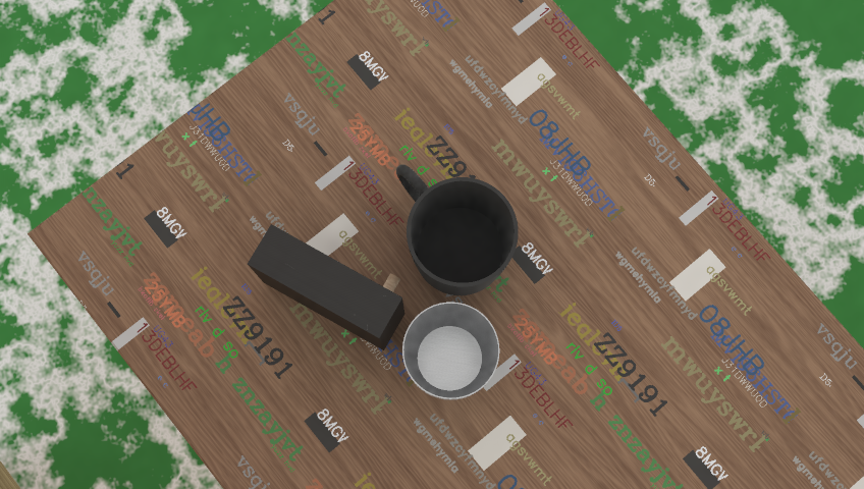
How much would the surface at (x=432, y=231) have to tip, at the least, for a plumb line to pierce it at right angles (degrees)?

0 degrees

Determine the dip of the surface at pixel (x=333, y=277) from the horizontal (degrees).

0 degrees

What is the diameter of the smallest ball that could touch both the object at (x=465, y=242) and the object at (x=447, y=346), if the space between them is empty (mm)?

12 millimetres

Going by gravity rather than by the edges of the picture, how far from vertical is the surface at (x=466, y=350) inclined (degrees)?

90 degrees

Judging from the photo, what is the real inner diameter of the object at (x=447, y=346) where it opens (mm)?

78 millimetres

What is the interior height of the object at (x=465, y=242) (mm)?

80 millimetres

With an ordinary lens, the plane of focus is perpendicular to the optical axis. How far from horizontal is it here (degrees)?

11 degrees

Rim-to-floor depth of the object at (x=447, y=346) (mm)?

68 millimetres

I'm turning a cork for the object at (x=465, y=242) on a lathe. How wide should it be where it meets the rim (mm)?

87 millimetres

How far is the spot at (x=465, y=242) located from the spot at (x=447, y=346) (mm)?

95 millimetres

